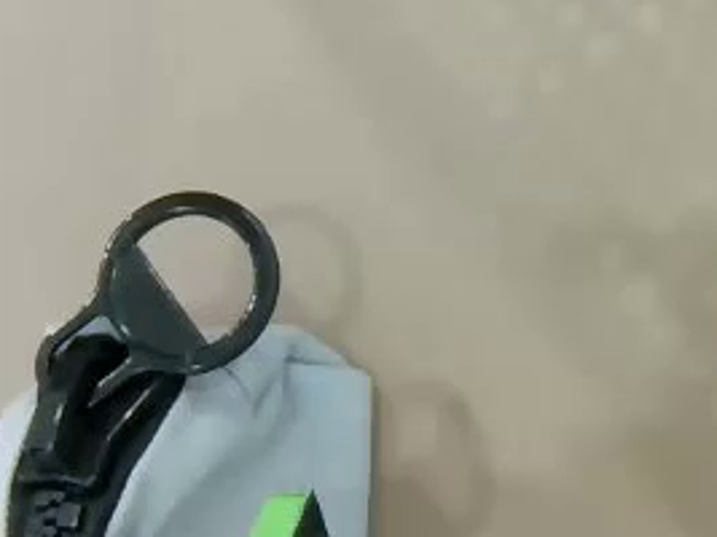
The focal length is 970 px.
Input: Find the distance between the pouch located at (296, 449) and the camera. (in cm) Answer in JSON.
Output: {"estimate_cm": 25}
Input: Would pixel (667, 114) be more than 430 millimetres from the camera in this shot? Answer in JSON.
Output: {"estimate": false}
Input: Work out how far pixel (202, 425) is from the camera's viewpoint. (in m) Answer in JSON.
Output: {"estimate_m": 0.21}
